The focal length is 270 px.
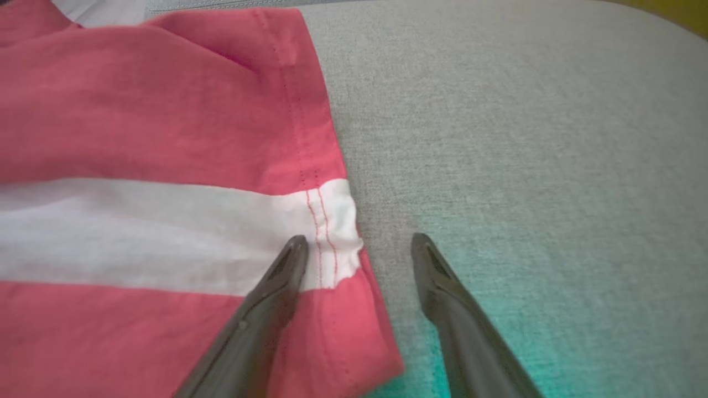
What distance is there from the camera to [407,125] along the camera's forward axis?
0.441ft

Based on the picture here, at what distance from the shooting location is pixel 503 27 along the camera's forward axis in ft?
0.641

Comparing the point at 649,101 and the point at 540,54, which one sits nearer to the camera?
the point at 649,101

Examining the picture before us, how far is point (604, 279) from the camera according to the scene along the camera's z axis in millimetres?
95

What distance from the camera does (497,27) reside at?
0.194 metres

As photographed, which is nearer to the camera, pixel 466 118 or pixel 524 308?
pixel 524 308

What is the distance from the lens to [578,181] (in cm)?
11.6

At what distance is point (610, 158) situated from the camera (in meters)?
0.123

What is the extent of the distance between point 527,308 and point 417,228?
46 mm

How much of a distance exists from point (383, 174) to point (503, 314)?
7.0 cm

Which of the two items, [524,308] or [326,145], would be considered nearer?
[524,308]

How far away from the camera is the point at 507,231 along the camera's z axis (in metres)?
0.105

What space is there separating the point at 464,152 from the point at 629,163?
0.255 ft

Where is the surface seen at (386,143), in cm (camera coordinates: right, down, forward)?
(1.5, -3.6, 12.8)

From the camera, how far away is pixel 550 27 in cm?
19.6

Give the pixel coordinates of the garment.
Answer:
(139,111)

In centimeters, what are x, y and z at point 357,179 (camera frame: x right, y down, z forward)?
(0.1, -1.8, 11.8)

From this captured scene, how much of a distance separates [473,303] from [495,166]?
7.3 cm
